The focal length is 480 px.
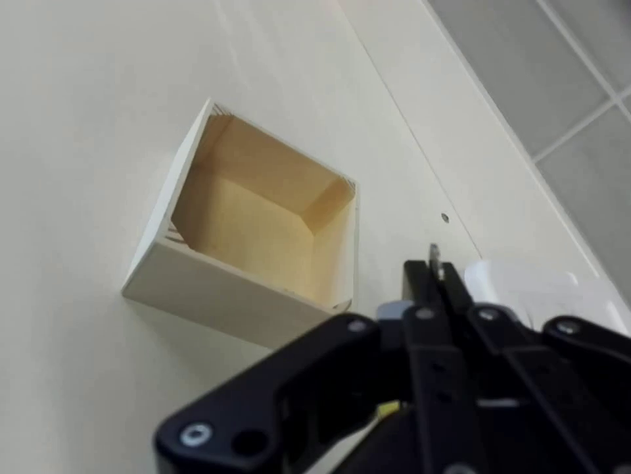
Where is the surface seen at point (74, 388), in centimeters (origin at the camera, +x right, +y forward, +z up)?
(-12.2, 25.2, -7.7)

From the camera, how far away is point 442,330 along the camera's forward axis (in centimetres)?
11.9

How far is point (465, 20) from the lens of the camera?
0.585 meters

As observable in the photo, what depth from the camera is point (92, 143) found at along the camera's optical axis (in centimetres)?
33.7

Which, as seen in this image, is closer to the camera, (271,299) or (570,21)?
(271,299)

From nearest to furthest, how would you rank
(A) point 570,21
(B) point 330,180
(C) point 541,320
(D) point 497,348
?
(D) point 497,348 → (C) point 541,320 → (B) point 330,180 → (A) point 570,21

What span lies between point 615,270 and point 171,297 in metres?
0.427

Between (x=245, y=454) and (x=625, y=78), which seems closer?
(x=245, y=454)

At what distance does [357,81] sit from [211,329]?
1.363 ft

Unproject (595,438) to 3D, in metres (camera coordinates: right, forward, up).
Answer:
(0.044, 0.074, -0.032)

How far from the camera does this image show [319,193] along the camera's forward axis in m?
0.391

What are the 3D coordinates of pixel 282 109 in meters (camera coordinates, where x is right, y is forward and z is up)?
(-0.033, 0.486, 0.127)

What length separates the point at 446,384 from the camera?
0.091m

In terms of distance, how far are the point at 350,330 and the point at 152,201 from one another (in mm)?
257

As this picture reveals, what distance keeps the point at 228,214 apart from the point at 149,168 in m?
0.064

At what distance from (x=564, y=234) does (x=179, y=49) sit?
0.418 meters

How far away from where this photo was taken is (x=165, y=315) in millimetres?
300

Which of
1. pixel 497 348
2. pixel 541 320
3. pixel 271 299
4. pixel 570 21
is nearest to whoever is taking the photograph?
pixel 497 348

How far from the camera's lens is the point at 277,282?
14.23 inches

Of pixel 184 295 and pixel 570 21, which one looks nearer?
pixel 184 295

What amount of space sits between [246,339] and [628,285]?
0.383 metres

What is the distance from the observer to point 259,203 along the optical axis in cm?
39.3

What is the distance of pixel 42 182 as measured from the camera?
301mm
